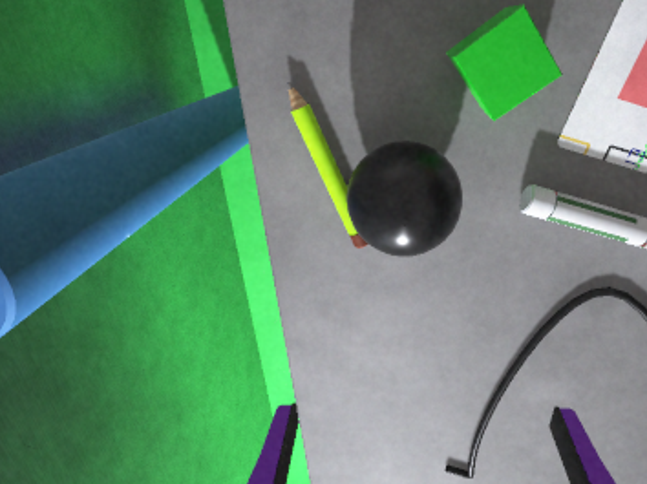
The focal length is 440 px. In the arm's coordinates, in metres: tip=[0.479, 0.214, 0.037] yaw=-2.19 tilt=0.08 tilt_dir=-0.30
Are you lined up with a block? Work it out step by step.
Block: pixel (505, 61)
Where the gripper would land: (413, 240)
Error right in the image ≈ 0.037 m
Error up in the image ≈ 0.074 m
Image right, in the arm's axes = (cos(yaw), sin(yaw)) = (cos(-2.19), sin(-2.19)) = (-0.580, -0.814)
Image up, in the arm's axes = (-sin(yaw), cos(yaw)) = (0.814, -0.580)
Move = error right × image right + error up × image up = 0.037 × (-0.580, -0.814) + 0.074 × (0.814, -0.580) = (0.039, -0.073) m
New position = tip + move = (0.479, 0.214) + (0.039, -0.073) = (0.518, 0.141) m
Length of the move = √(0.039² + (-0.073)²) = 0.083 m
Lined up (within 0.02 m)? 0.083 ≥ 0.02, so no
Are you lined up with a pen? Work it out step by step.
Pen: pixel (322, 159)
Where the gripper would land: (413, 240)
Error right in the image ≈ -0.047 m
Error up in the image ≈ 0.023 m
Image right, in the arm's axes = (cos(yaw), sin(yaw)) = (cos(-2.19), sin(-2.19)) = (-0.580, -0.814)
Image up, in the arm's axes = (-sin(yaw), cos(yaw)) = (0.814, -0.580)
Move = error right × image right + error up × image up = -0.047 × (-0.580, -0.814) + 0.023 × (0.814, -0.580) = (0.046, 0.025) m
New position = tip + move = (0.479, 0.214) + (0.046, 0.025) = (0.525, 0.239) m
Length of the move = √(0.046² + 0.025²) = 0.052 m
Lined up (within 0.02 m)? 0.052 ≥ 0.02, so no
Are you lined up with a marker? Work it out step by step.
Marker: pixel (631, 229)
Where the gripper would land: (413, 240)
Error right in the image ≈ 0.117 m
Error up in the image ≈ -0.011 m (measured parallel to the ground, though from here the point appears above the landing spot)
Image right, in the arm's axes = (cos(yaw), sin(yaw)) = (cos(-2.19), sin(-2.19)) = (-0.580, -0.814)
Image up, in the arm's axes = (-sin(yaw), cos(yaw)) = (0.814, -0.580)
Move = error right × image right + error up × image up = 0.117 × (-0.580, -0.814) + (-0.011) × (0.814, -0.580) = (-0.077, -0.089) m
New position = tip + move = (0.479, 0.214) + (-0.077, -0.089) = (0.402, 0.125) m
Length of the move = √((-0.077)² + (-0.089)²) = 0.118 m
Lined up (within 0.02 m)? 0.118 ≥ 0.02, so no
